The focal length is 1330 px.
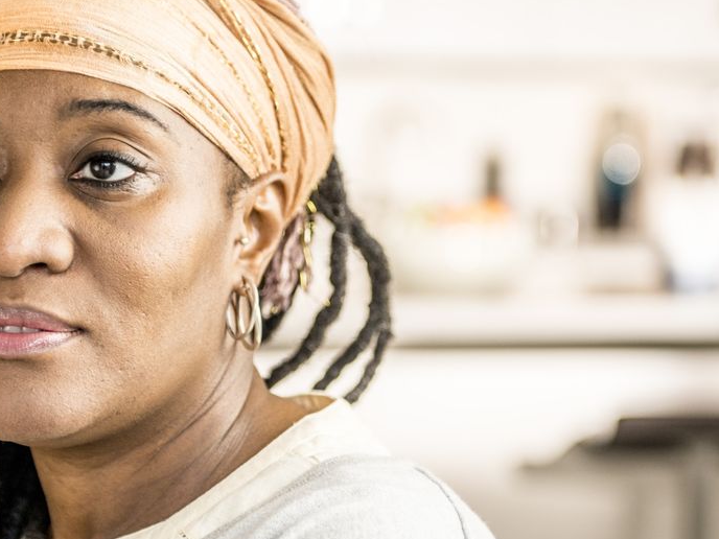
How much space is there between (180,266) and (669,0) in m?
3.86

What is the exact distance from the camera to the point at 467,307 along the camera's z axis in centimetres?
309

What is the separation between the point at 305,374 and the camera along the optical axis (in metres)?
2.88

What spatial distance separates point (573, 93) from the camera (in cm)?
467

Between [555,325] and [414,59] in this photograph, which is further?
[414,59]

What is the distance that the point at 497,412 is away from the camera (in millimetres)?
3024

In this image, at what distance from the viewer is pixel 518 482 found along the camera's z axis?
3.03 m

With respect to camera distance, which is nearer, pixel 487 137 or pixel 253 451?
pixel 253 451

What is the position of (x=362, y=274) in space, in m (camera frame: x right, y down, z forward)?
(0.01, 0.01, 3.34)

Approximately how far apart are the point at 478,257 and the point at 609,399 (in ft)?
1.59

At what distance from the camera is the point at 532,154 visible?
4.70m

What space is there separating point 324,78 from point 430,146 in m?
3.65

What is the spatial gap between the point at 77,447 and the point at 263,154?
0.25 meters

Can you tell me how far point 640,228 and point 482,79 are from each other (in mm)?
752

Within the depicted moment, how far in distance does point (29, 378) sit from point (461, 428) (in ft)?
7.22

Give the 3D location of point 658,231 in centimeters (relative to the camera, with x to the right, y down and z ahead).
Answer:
(96, -12, 427)

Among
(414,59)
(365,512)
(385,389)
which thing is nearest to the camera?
(365,512)

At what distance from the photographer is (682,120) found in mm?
4706

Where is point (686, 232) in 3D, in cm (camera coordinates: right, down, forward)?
(87, -10, 354)

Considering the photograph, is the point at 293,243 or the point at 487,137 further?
the point at 487,137

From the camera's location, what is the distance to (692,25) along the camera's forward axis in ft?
14.7

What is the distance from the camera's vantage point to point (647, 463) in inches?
114

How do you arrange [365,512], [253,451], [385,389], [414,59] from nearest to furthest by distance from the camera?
[365,512], [253,451], [385,389], [414,59]
